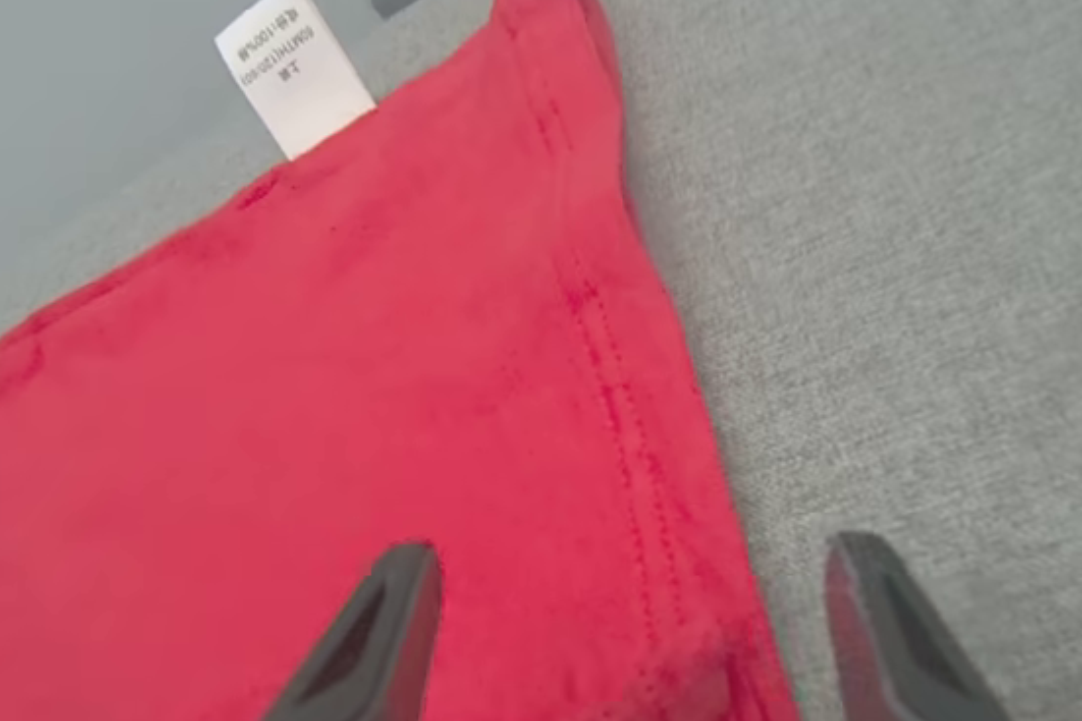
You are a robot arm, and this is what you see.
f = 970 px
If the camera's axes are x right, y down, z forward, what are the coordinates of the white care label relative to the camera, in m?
-0.075, -0.095, 0.217

